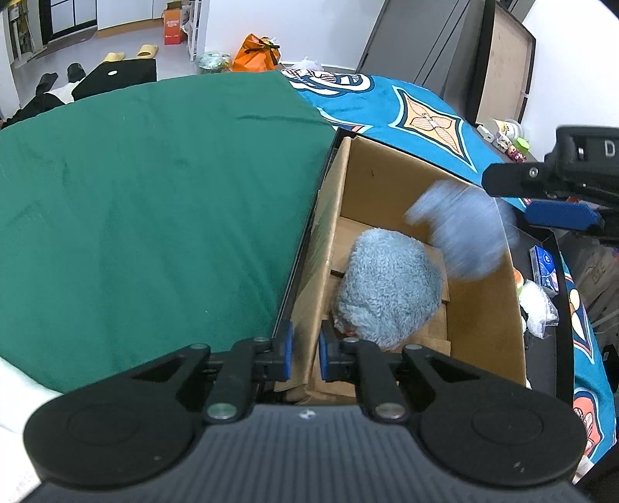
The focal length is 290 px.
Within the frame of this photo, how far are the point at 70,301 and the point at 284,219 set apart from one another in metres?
0.231

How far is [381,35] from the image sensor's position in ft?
3.997

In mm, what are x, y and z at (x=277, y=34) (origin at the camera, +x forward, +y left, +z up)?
(1113, 141, 1108)

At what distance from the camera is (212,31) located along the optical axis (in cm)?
98.0

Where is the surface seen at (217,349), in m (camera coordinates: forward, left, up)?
(0.214, 0.071, -0.073)

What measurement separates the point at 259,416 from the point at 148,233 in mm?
249

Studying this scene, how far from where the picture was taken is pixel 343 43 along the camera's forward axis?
1.295 meters

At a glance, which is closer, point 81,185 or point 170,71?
point 81,185

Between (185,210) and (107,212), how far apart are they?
9.0 centimetres

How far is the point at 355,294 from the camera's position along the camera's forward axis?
0.615ft

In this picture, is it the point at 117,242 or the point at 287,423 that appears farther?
the point at 117,242

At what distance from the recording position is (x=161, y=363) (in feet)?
0.262

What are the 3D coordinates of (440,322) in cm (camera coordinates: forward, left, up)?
(25.5, -13.1, -6.4)

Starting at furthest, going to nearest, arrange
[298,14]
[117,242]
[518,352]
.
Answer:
1. [298,14]
2. [117,242]
3. [518,352]

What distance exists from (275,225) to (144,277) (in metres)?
0.137

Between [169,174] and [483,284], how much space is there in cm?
34.3

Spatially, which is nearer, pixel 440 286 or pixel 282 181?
pixel 440 286

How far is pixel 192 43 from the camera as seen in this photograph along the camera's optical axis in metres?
1.176

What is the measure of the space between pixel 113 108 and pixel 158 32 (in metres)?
2.025

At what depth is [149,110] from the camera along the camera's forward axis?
34.1 centimetres

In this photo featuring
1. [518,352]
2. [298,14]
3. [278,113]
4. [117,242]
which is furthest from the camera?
[298,14]

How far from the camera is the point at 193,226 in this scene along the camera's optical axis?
0.267 meters

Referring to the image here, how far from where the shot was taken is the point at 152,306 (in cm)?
21.8
